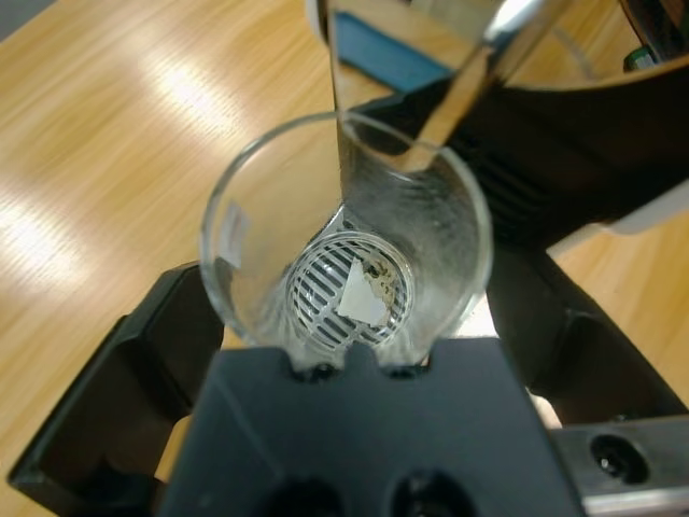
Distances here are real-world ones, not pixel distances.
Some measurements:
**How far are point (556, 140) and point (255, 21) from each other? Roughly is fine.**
274mm

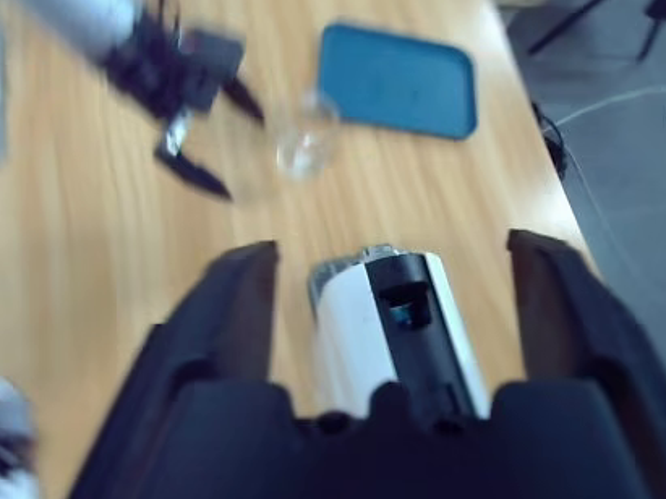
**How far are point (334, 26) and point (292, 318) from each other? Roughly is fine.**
440mm

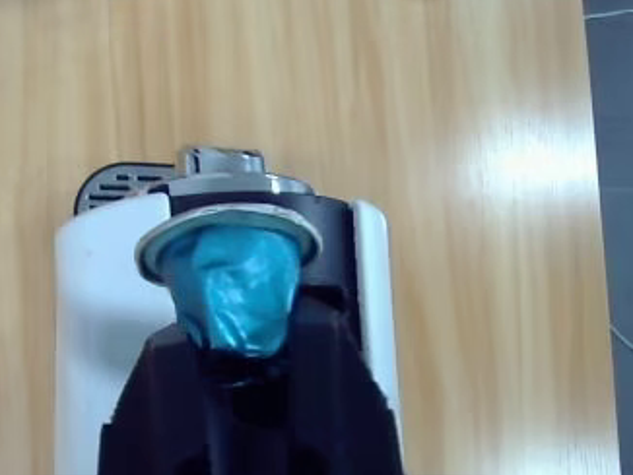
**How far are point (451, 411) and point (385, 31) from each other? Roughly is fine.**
275mm

